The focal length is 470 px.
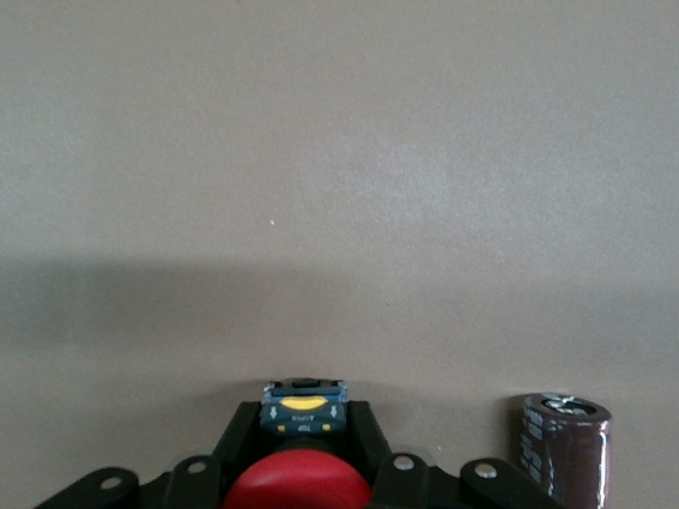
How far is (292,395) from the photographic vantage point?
150mm

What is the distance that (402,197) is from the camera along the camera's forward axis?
181 mm

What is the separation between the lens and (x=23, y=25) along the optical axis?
167 mm

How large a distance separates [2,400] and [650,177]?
26.7 cm

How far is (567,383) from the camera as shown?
0.620 feet

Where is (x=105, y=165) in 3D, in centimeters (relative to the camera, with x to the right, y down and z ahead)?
(-8.7, -3.3, 17.1)

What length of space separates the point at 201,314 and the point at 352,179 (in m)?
0.08

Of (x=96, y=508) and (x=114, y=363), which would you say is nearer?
(x=96, y=508)

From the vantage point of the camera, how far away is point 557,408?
0.17m

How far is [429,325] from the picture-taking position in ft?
0.60

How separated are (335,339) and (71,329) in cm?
9.9

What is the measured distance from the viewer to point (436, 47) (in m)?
0.18

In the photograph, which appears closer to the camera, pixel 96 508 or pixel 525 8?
pixel 96 508

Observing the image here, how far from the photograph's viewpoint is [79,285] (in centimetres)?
17.1

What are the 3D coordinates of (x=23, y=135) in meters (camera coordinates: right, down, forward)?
(-0.116, -0.044, 0.168)

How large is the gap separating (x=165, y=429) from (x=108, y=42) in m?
0.15

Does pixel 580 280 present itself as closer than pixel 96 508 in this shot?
No
